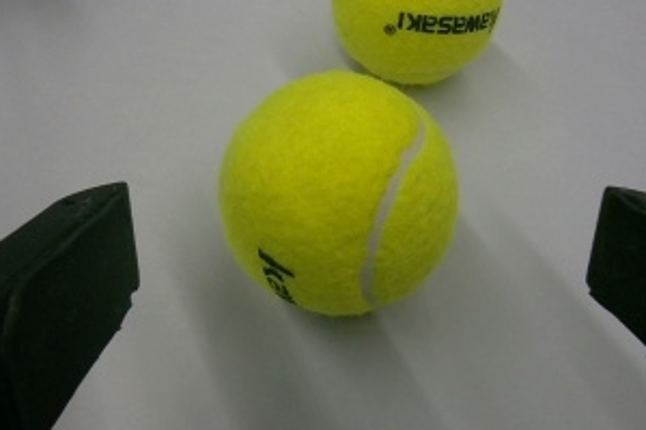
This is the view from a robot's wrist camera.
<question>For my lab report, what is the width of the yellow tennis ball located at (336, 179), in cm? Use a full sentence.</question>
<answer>The yellow tennis ball located at (336, 179) is roughly 6.1 centimetres across.</answer>
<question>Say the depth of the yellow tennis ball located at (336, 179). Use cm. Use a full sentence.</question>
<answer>Looking through the camera, the yellow tennis ball located at (336, 179) is about 10.3 centimetres away.</answer>
